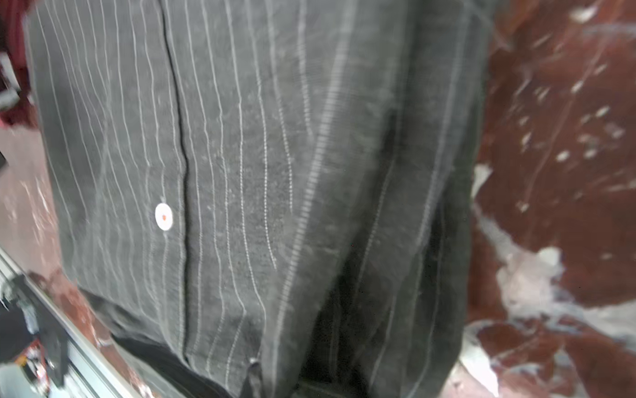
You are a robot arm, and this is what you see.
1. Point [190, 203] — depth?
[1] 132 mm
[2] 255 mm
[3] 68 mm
1
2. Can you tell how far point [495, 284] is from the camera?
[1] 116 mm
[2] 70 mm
1
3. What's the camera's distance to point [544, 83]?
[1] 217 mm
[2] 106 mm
2
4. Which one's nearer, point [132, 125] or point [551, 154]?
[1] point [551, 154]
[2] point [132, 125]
1
